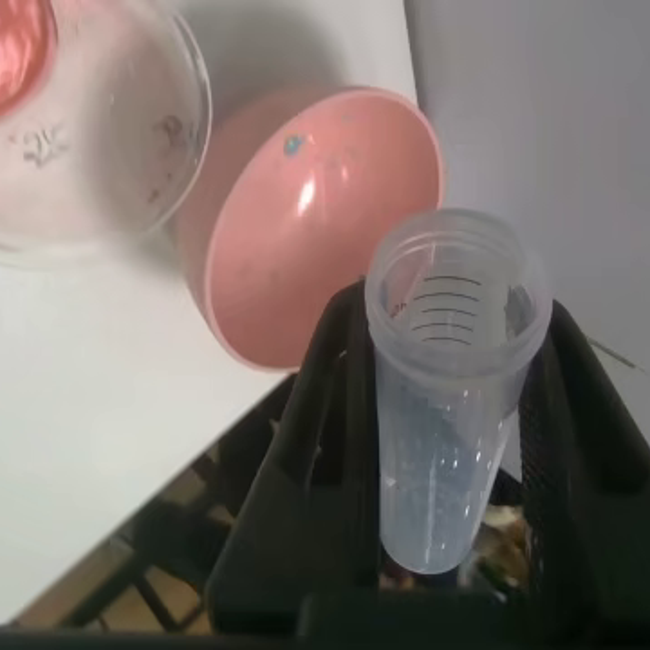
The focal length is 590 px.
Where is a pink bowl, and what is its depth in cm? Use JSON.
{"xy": [324, 163], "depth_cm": 32.7}
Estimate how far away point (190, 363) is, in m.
0.359
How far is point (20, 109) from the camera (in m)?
0.222
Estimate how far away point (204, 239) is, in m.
0.234
